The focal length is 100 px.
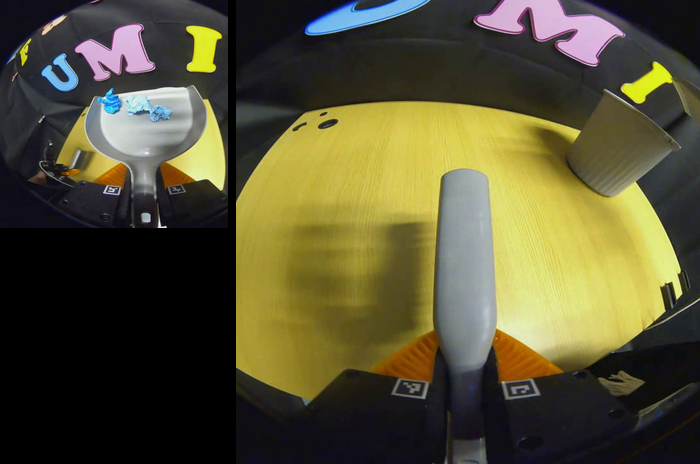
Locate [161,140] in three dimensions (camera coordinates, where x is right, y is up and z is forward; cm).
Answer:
(7.3, -4.8, 14.0)

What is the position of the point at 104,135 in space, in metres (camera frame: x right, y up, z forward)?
(-0.018, -0.045, 0.183)

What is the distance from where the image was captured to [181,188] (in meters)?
0.047

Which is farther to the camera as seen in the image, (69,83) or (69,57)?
(69,83)

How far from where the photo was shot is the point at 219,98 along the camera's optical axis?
0.397 meters

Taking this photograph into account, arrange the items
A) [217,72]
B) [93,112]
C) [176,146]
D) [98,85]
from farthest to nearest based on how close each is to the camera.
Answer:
[98,85] > [217,72] > [93,112] > [176,146]

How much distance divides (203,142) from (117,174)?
0.524m

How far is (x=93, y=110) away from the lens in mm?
199

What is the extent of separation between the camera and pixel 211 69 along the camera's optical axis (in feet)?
0.930

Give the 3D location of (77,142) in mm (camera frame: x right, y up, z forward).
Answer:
(-292, -239, 718)

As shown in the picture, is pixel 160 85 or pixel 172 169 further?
pixel 160 85

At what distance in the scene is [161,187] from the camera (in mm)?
62

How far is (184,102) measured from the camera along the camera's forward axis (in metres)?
0.148

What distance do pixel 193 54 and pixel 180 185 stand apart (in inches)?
20.80

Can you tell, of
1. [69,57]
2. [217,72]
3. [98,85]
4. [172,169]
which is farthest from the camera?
[98,85]

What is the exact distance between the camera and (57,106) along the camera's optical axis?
2.668 feet

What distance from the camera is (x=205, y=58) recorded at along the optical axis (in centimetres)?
24.9

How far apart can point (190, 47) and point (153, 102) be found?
40.1cm

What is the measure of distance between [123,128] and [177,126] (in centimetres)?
9.4

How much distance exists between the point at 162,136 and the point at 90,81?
0.591 meters

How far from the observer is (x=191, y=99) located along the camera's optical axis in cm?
14.1

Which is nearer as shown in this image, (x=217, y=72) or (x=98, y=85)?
(x=217, y=72)

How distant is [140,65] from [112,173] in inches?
20.06
